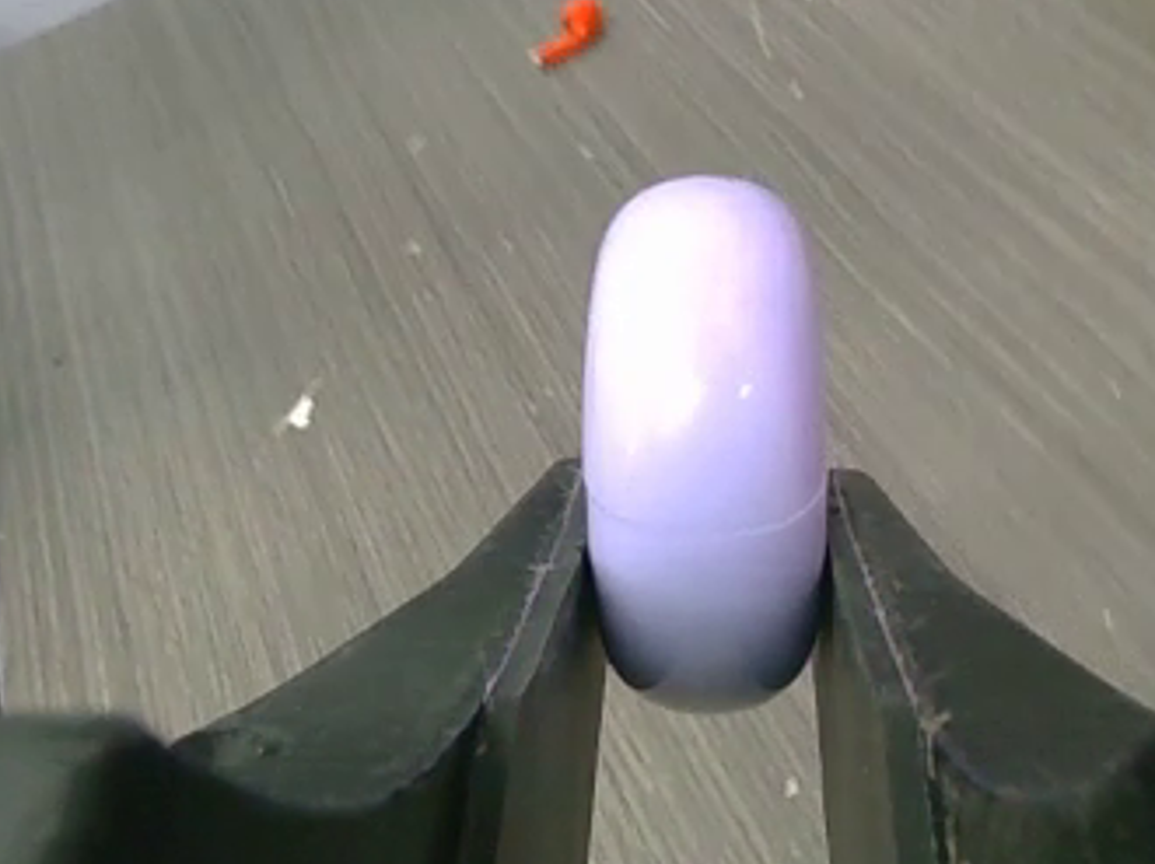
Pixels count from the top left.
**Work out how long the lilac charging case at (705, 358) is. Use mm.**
Around 45mm long.

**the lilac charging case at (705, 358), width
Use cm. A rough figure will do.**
My estimate is 2cm.

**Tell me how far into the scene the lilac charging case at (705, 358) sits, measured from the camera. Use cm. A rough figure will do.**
I'd say 11cm.

